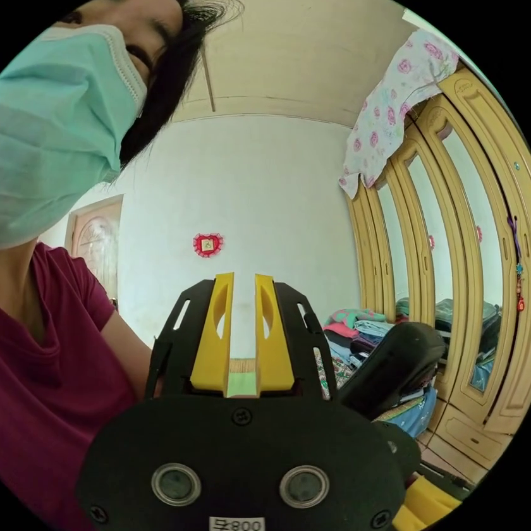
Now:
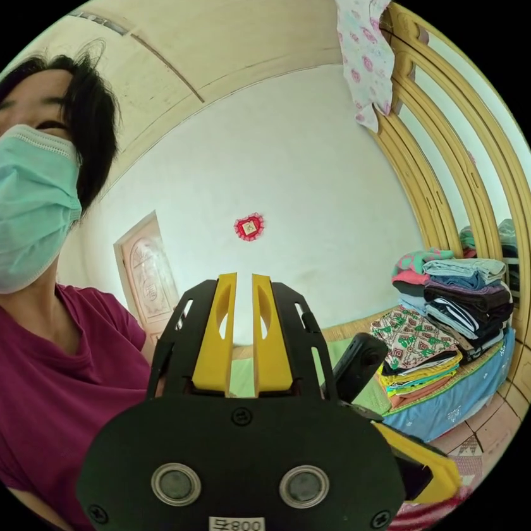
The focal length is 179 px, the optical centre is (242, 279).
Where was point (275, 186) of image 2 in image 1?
[244, 215]
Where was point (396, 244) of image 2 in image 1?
[335, 298]
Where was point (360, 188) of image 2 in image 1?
[318, 242]
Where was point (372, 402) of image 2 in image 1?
hidden
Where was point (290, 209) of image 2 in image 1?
[250, 241]
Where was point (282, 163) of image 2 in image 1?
[258, 197]
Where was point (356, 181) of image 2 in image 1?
[316, 235]
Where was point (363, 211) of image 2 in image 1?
[314, 263]
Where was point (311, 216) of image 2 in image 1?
[267, 253]
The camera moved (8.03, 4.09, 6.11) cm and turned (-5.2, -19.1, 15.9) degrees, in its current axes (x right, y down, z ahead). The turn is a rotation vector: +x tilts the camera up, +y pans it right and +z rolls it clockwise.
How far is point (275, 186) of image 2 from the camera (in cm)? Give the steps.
Match in image 1: (244, 215)
Lens distortion: too large to triangulate
Estimated depth ~ 192.0 cm
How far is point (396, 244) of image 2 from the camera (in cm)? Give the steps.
Match in image 1: (335, 298)
Lens distortion: too large to triangulate
Estimated depth ~ 150.4 cm
